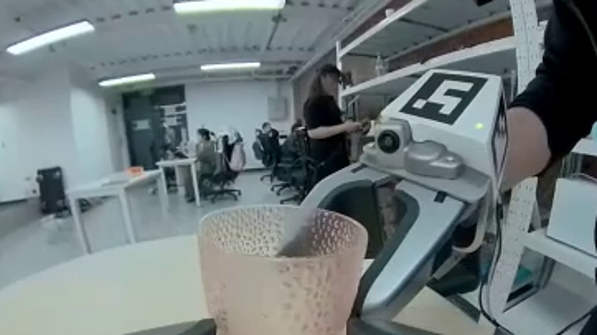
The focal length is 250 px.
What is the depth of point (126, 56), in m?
4.04
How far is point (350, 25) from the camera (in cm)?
306.7
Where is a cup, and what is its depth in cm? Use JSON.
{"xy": [281, 299], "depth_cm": 8.9}
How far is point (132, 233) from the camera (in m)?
1.82
